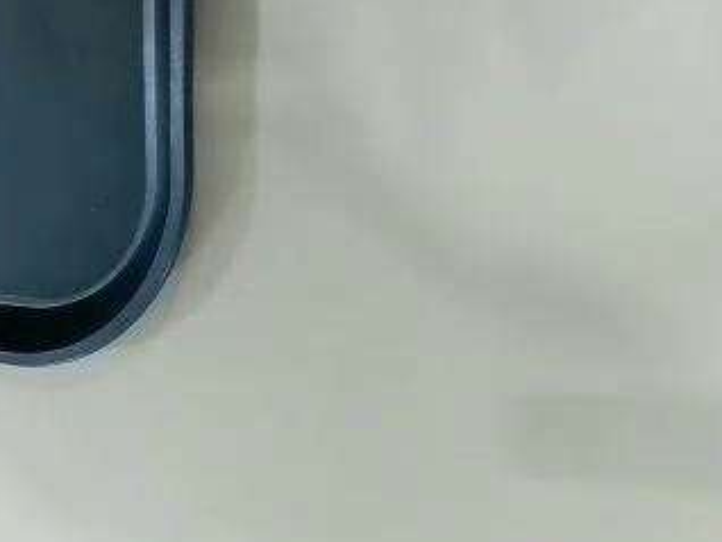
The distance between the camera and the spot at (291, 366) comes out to 9 inches.
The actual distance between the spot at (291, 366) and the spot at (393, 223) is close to 2 inches.
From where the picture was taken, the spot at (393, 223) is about 8 inches away.
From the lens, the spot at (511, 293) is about 8 inches away.
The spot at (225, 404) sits 9 inches from the camera.
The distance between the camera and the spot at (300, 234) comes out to 8 inches.
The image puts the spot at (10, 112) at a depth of 9 inches.
